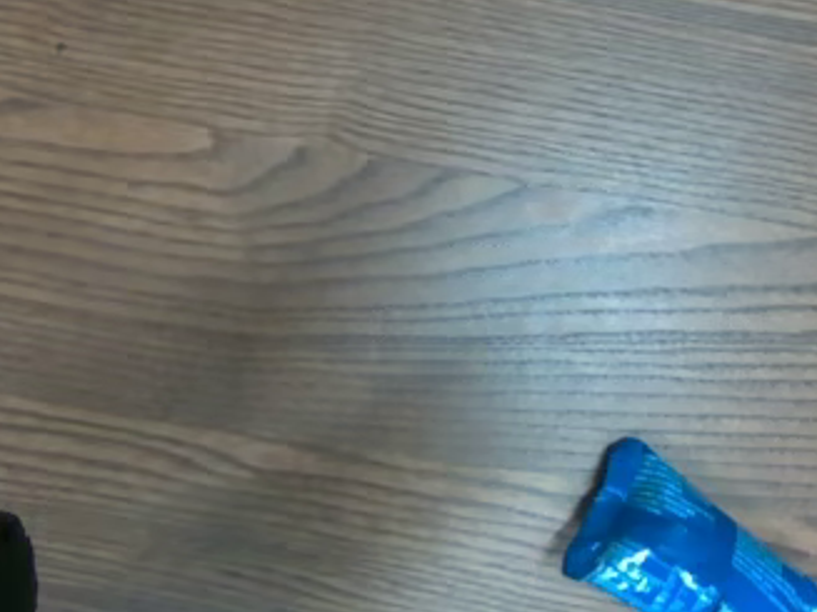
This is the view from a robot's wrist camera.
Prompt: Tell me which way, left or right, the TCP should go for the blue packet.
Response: right

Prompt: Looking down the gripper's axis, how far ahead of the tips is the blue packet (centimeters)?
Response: 16.3 cm

